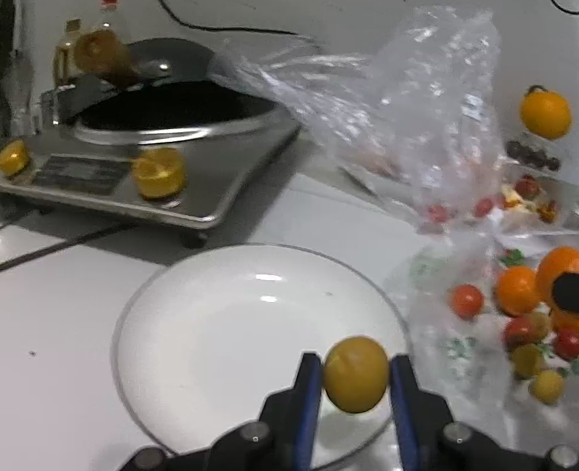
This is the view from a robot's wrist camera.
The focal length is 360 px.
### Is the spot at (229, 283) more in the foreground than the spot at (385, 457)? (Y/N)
N

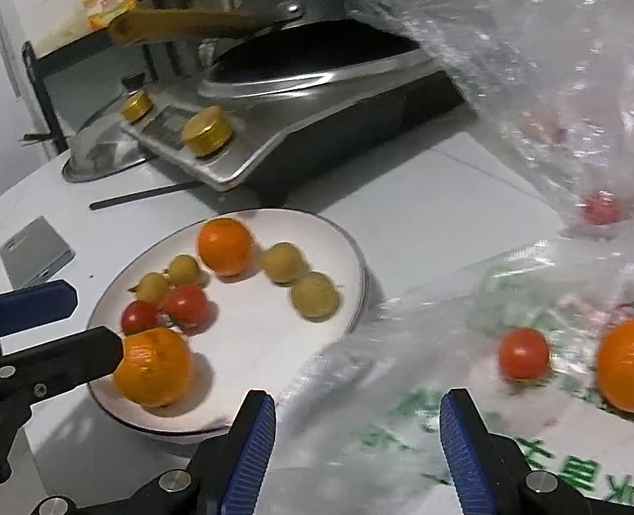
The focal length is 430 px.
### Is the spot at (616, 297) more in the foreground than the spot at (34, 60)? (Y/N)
Y

